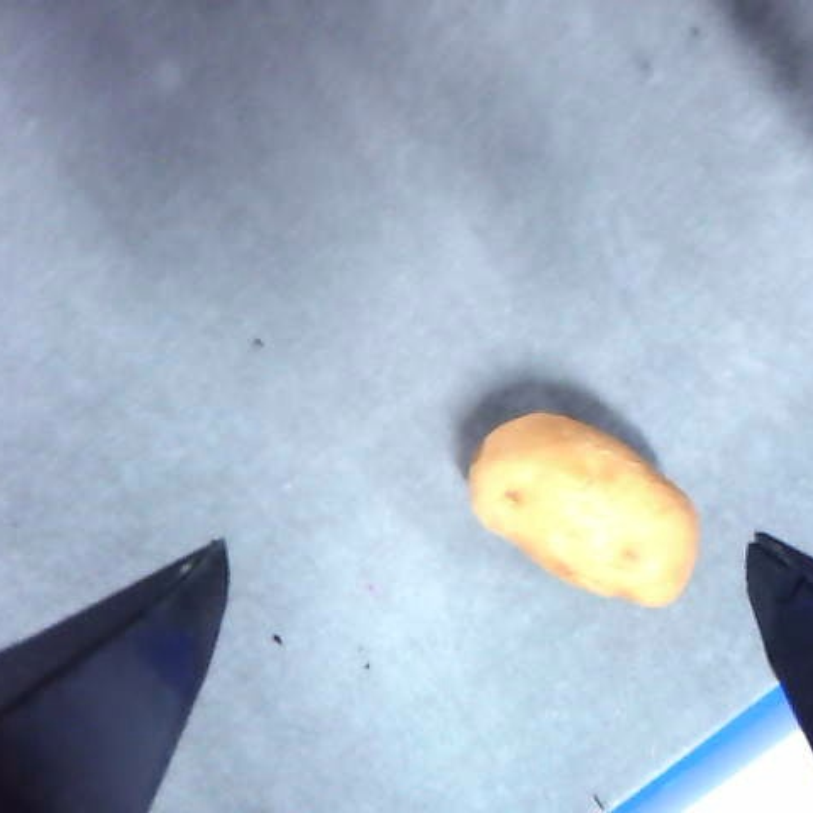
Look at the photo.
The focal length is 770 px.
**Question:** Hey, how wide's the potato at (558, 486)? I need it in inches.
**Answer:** About 2.1 in, judging by the image.

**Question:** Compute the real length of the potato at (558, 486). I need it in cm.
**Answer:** It's 9.1 cm long.

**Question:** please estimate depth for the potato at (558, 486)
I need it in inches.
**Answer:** The potato at (558, 486) sits about 10.8 in away.

